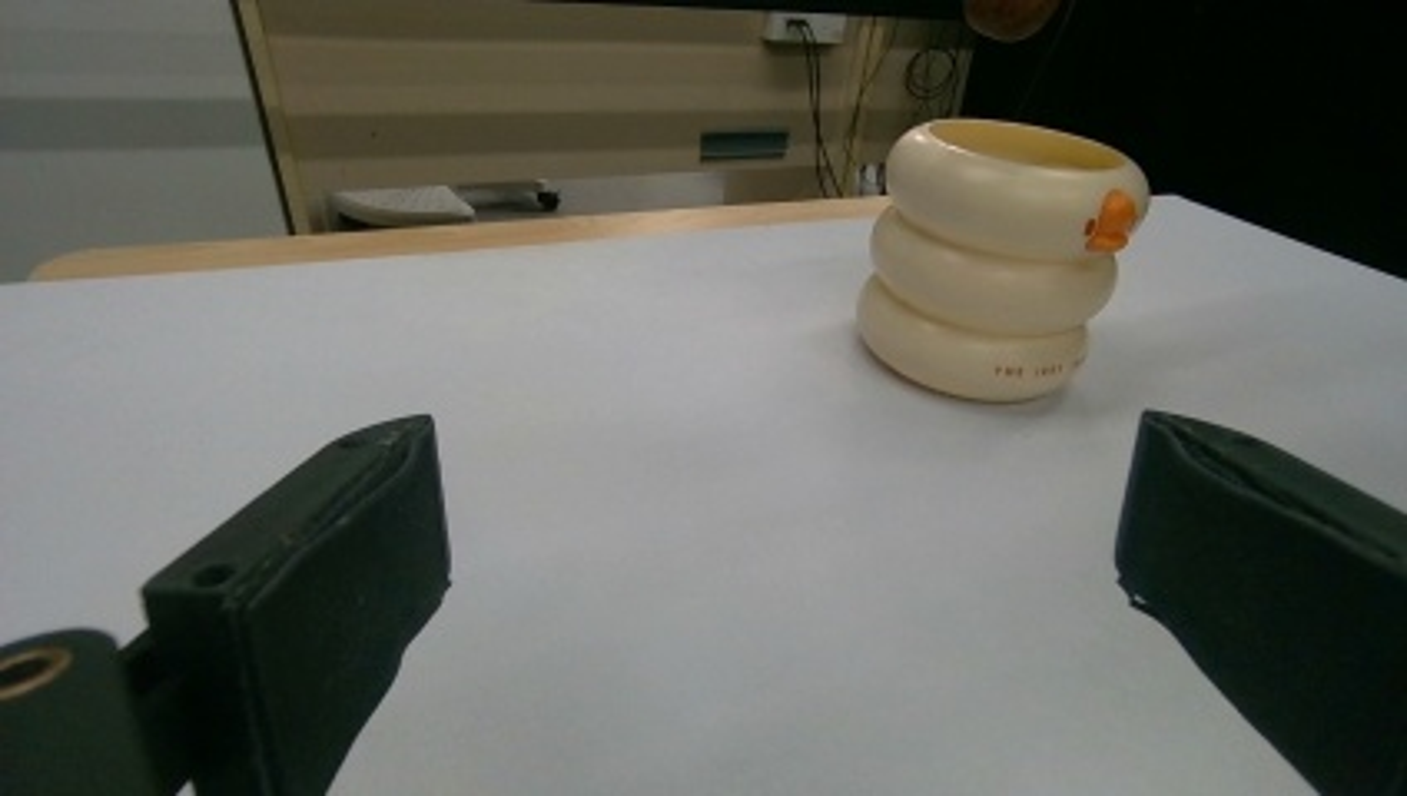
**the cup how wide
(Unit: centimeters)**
Roughly 9.6 centimeters

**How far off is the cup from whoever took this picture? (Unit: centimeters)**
Roughly 27.7 centimeters

